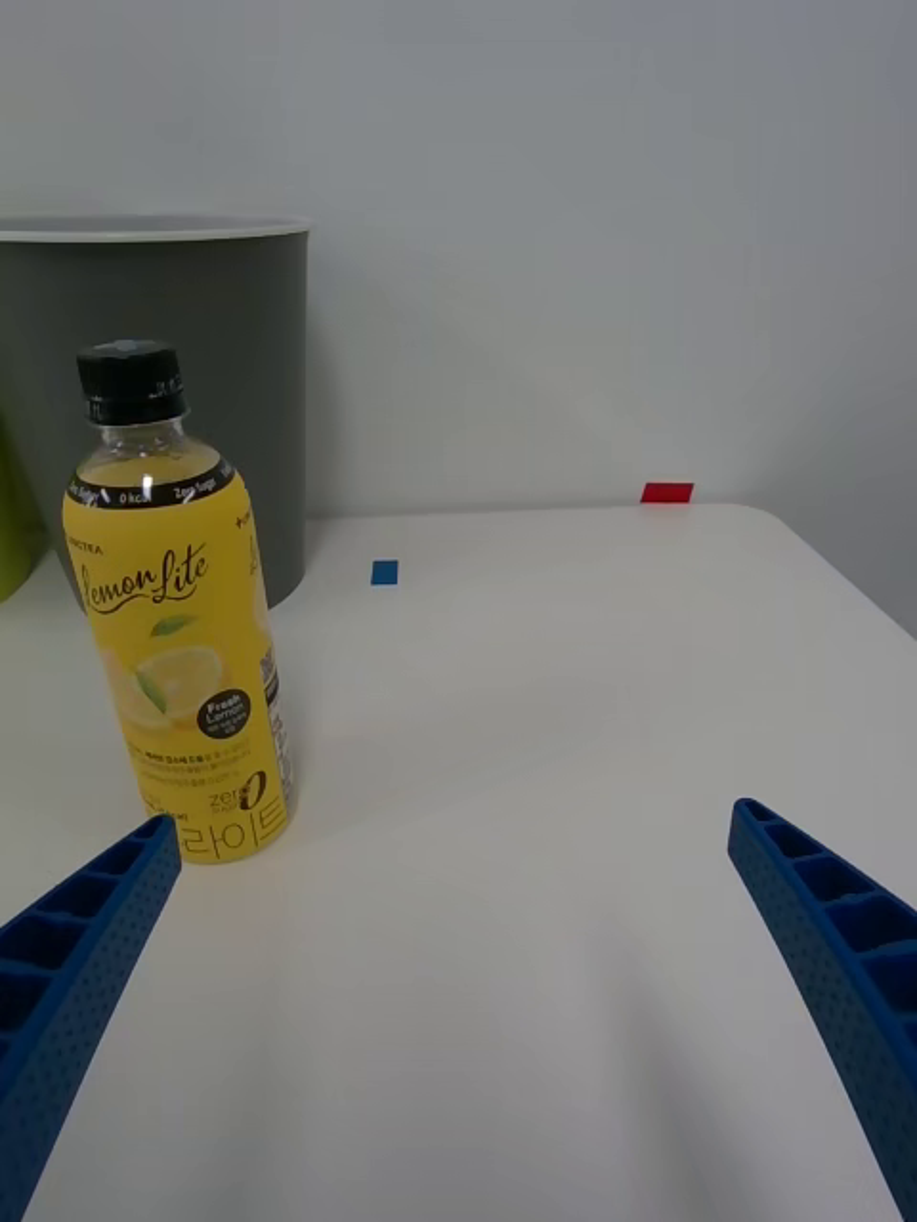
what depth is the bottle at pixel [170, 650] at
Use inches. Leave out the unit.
10.1
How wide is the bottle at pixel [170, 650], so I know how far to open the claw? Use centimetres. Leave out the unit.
6.1
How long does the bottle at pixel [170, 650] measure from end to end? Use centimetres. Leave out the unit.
20.5
